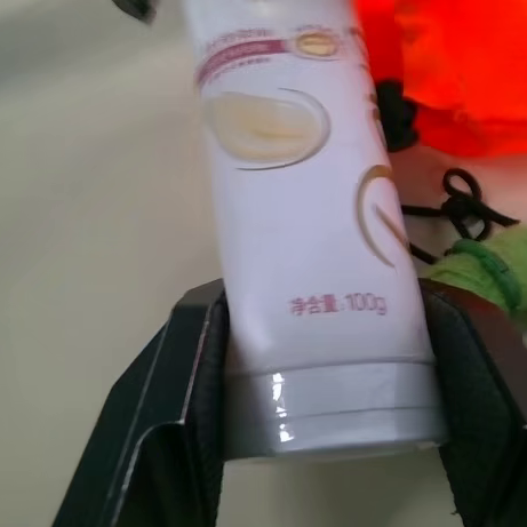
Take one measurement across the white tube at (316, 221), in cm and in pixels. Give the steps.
Real size ≈ 3.7 cm
Edges: (219, 232), (401, 213)
Size in the image = √((401 − 219)² + (232 − 213)²) = 183 px
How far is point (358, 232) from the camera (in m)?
0.08
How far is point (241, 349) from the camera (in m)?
0.08
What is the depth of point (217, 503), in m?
0.07
